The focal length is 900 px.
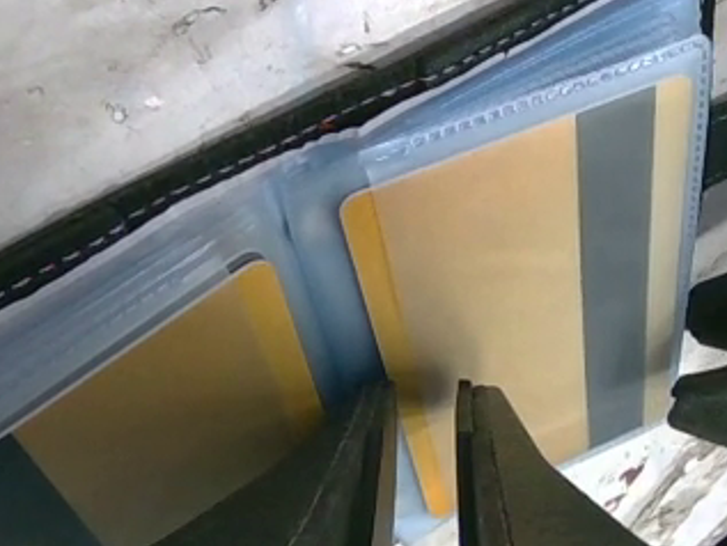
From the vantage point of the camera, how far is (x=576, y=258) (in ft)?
0.466

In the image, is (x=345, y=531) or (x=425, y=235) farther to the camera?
(x=425, y=235)

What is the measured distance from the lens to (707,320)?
0.176 m

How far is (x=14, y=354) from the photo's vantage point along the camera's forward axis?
4.05 inches

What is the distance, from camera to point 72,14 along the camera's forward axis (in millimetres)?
97

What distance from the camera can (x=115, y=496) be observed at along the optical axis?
4.61 inches

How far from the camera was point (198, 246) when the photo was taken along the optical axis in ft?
0.361

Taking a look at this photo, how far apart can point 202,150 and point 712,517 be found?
25.6cm

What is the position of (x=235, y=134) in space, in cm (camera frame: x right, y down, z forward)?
(-1.6, -1.7, 11.5)

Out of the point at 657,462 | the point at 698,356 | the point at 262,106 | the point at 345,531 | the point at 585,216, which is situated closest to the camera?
the point at 345,531

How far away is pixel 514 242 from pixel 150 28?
0.198 feet

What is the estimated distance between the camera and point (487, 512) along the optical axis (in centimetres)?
9.0

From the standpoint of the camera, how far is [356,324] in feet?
0.432

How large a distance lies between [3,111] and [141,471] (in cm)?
4.7

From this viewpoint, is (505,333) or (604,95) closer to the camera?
(604,95)

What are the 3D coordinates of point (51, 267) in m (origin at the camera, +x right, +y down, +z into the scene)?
(-0.035, -0.001, 0.107)

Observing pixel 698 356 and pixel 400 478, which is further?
pixel 698 356

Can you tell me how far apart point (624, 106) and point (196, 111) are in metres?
0.060

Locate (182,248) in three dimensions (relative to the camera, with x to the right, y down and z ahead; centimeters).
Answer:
(-2.1, -0.3, 11.0)

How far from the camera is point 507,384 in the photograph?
15.6cm

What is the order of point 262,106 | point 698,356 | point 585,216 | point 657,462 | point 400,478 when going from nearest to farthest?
point 262,106
point 585,216
point 400,478
point 698,356
point 657,462

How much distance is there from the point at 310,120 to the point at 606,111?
0.043 meters
